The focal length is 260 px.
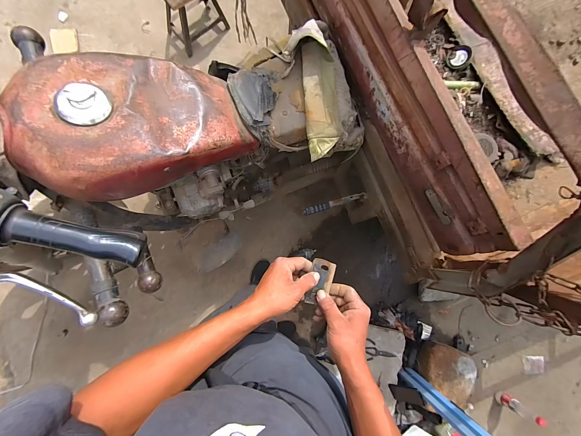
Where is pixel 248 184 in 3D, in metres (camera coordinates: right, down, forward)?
(-0.179, -0.147, 1.141)

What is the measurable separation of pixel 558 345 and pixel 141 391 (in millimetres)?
1959

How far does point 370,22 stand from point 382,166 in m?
0.371

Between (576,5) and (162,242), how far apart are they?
1.867 metres

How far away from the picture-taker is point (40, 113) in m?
0.489

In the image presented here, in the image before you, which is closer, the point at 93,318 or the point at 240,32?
the point at 93,318

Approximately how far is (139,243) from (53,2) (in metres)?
2.023

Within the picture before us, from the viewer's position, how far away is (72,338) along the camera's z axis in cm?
129.5

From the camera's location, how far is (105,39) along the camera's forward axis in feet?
4.697

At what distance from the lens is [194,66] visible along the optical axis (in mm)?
1524

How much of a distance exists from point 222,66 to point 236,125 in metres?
0.546

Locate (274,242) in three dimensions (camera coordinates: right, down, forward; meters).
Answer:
(-0.086, 0.135, 1.441)

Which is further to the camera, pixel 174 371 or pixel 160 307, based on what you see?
pixel 160 307

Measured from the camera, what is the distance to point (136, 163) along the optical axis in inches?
20.92

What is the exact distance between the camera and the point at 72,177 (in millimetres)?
496

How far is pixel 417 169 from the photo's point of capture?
624 millimetres

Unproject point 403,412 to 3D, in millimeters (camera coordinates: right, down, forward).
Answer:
(546, 939, 1274)

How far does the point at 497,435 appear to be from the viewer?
137.6 centimetres

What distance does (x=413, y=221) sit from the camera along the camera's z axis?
798mm

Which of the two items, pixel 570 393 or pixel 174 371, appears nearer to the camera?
pixel 174 371

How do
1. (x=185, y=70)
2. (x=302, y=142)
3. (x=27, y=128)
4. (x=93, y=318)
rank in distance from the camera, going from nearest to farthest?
(x=93, y=318) → (x=27, y=128) → (x=185, y=70) → (x=302, y=142)

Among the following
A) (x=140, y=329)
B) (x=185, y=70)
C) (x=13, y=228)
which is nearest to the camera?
(x=13, y=228)

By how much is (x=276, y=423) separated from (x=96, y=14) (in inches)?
82.69
